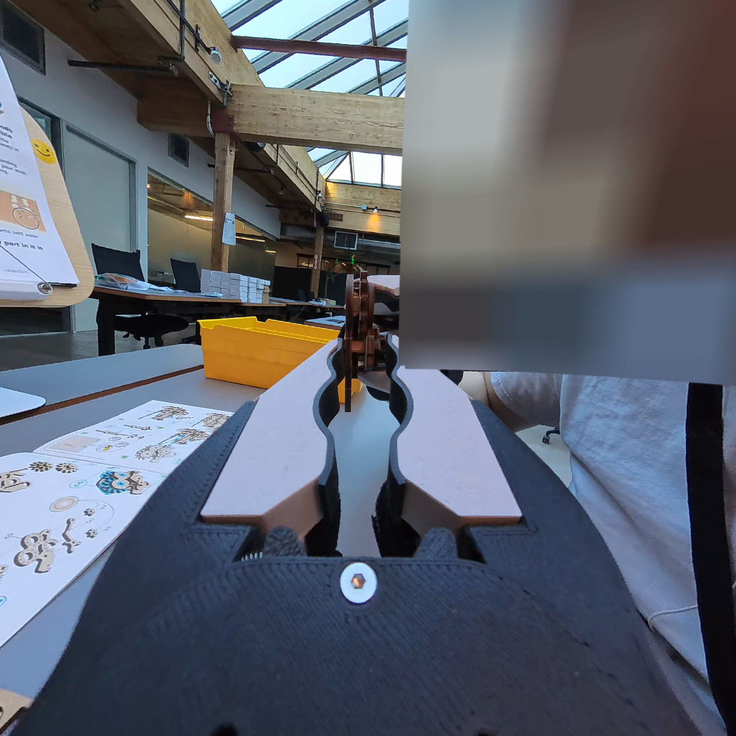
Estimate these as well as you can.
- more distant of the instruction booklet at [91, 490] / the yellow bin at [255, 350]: the yellow bin
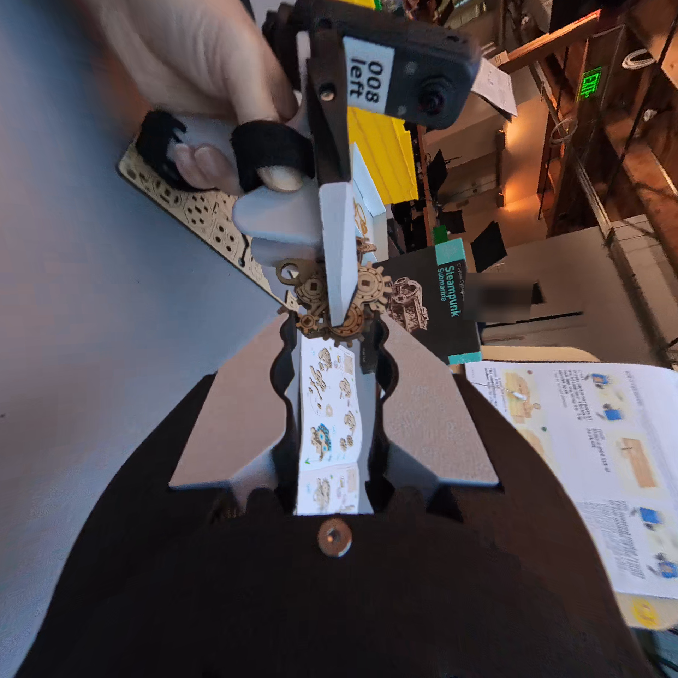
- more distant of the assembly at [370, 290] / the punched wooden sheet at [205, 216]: the punched wooden sheet
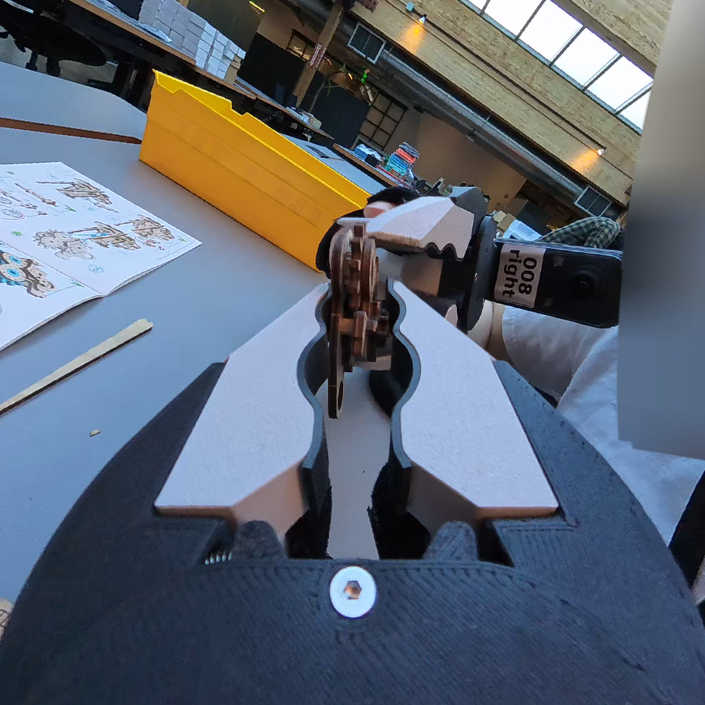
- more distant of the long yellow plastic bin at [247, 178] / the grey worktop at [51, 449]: the long yellow plastic bin
